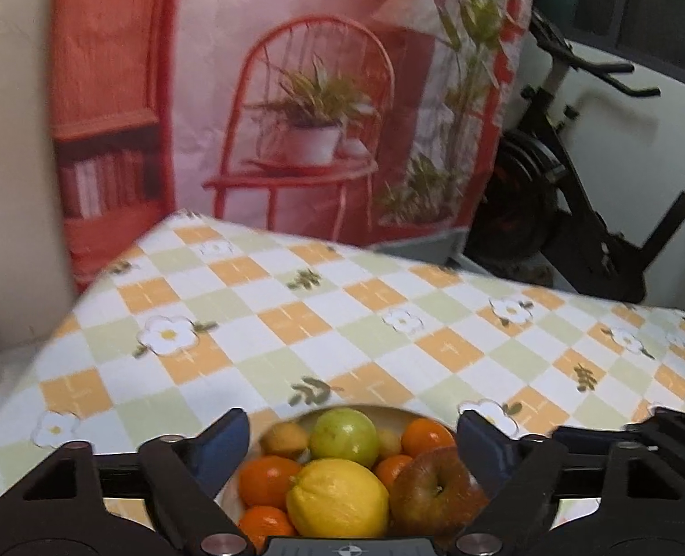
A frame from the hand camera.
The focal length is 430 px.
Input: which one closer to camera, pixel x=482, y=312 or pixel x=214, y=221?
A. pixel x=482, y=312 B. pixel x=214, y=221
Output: A.
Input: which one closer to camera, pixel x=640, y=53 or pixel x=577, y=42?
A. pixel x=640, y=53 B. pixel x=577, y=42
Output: A.
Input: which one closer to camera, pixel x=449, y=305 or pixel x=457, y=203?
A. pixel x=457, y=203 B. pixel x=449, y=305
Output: B.
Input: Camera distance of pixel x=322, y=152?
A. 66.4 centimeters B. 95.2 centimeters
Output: B.
